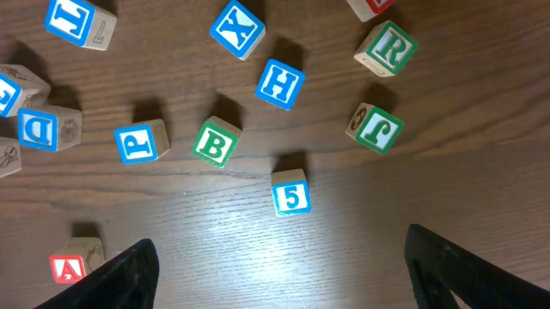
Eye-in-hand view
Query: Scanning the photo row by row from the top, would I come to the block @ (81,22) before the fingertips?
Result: Yes
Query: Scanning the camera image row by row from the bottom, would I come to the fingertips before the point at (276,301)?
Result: No
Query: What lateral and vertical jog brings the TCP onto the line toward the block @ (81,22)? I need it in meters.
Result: 0.138 m to the left / 0.074 m up
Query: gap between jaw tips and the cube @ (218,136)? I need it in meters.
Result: Approx. 0.141 m
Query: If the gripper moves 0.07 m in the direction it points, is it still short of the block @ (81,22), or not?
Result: Yes
